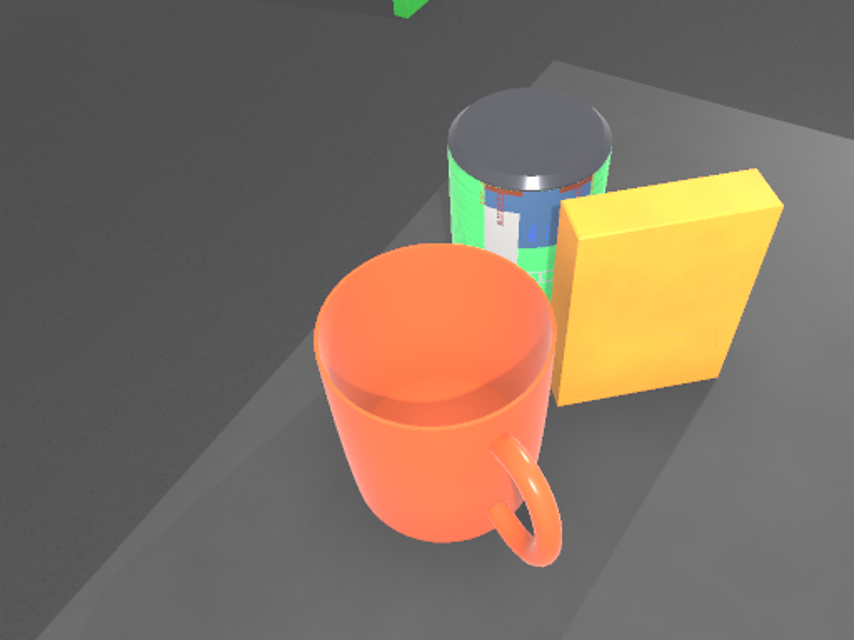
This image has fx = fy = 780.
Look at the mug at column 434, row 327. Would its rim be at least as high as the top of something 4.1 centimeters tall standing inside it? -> Yep
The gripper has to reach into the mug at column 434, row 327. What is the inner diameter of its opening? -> 8.9 centimeters
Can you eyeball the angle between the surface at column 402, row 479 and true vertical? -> 1°
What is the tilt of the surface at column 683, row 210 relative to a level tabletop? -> 1°
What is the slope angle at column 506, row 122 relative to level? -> 0°
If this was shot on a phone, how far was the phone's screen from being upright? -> 50°
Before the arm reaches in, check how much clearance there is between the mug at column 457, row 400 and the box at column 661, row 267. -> 1.6 centimeters
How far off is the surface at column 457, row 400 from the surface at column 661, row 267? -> 11.9 centimeters
